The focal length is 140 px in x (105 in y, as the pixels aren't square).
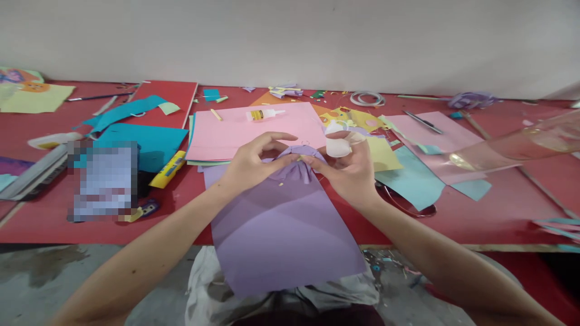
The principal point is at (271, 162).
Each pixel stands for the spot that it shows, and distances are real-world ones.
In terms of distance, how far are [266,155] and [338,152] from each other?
11.5cm

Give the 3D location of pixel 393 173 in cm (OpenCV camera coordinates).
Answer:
(24.8, 3.1, 29.0)

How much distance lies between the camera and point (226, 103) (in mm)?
410

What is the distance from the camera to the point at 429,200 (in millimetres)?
257

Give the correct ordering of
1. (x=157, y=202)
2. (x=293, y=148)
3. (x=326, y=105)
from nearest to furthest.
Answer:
(x=293, y=148), (x=157, y=202), (x=326, y=105)

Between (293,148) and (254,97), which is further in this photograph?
(254,97)

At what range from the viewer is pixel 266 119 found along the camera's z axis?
367 mm

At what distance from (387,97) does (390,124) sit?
0.568 feet

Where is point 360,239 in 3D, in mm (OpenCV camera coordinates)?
(141, 168, 229)

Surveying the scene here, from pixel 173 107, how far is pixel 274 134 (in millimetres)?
340

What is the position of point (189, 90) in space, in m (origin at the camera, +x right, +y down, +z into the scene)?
(-0.242, -0.277, 0.417)

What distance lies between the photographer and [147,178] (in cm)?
26.3

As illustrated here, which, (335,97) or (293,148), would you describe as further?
(335,97)

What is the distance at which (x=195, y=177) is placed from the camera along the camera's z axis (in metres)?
0.278

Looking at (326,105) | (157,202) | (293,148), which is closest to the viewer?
(293,148)

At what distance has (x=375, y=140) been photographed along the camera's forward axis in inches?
12.09

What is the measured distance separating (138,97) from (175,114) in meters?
0.133

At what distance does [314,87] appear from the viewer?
1.468 feet

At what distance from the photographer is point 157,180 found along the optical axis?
25.3 centimetres

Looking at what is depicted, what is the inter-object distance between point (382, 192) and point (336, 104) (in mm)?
344

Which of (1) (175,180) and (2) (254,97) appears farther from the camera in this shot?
(2) (254,97)

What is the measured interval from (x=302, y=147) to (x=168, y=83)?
501mm

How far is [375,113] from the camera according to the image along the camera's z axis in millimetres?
413
